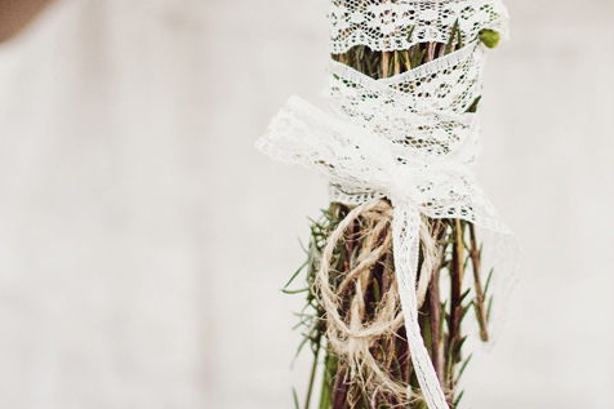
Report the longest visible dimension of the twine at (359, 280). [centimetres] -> 6.3 centimetres
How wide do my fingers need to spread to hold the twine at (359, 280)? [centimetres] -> 3.5 centimetres
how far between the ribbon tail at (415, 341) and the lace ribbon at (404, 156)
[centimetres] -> 6.0 centimetres
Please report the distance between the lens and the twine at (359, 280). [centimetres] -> 54.7 centimetres
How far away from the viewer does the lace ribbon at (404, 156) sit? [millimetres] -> 531 millimetres
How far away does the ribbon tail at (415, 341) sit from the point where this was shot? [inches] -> 20.7 inches
